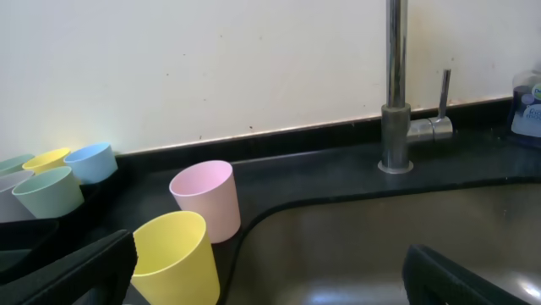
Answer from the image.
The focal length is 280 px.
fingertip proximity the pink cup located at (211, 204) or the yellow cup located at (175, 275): yellow cup
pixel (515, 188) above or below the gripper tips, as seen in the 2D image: above
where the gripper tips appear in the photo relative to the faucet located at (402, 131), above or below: below
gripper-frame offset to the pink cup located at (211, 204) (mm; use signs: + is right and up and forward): (-68, -120, 178)
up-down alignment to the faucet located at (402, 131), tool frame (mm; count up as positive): -75
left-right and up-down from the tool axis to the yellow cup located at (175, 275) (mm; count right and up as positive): (-76, -111)
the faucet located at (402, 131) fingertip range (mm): 342
